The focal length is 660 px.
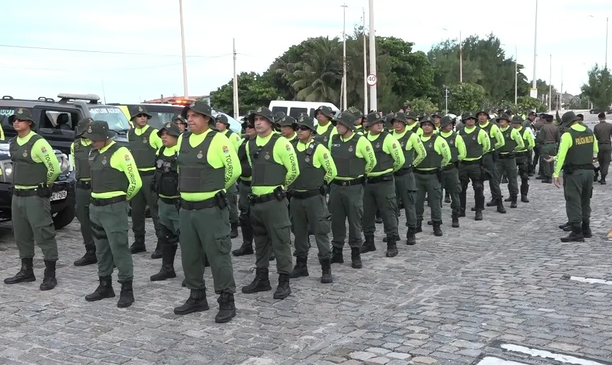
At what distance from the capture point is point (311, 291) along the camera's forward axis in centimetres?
759

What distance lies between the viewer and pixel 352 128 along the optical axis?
8.74m

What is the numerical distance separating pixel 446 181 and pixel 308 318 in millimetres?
6029

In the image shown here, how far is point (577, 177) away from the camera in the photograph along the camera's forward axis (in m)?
9.94

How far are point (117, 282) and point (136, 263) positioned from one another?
1.33 meters

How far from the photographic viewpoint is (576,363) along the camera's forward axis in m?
5.18

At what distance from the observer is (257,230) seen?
735cm

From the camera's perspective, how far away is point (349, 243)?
342 inches

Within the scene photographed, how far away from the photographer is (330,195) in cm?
884

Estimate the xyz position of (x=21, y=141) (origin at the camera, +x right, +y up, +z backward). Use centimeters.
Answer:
(-334, 48, -778)

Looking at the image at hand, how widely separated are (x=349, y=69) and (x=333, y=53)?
199 centimetres

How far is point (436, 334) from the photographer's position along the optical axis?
5926 millimetres

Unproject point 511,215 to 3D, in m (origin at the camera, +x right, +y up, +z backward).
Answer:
(4.02, -0.64, -12.98)

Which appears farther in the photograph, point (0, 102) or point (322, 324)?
point (0, 102)

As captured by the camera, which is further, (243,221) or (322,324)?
(243,221)

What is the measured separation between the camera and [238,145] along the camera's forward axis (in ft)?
30.6

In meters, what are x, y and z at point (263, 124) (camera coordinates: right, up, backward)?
(-0.45, 0.63, -7.13)

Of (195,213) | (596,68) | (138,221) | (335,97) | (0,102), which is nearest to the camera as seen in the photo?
(195,213)

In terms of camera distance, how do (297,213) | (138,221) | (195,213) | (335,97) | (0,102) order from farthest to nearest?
(335,97), (0,102), (138,221), (297,213), (195,213)

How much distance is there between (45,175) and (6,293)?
4.64 feet

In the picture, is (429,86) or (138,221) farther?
(429,86)

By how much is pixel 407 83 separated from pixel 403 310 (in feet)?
195

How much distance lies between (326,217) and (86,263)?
3417mm
